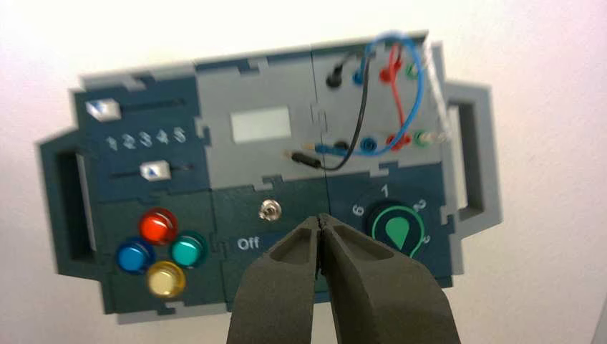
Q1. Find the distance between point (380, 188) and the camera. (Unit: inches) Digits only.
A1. 10.1

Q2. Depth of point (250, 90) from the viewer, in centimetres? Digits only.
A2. 25.4

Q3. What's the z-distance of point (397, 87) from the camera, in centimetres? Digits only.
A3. 25.2

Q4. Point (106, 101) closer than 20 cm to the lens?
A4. no

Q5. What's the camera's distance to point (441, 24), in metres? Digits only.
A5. 0.331

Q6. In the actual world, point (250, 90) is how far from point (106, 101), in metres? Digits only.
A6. 0.116

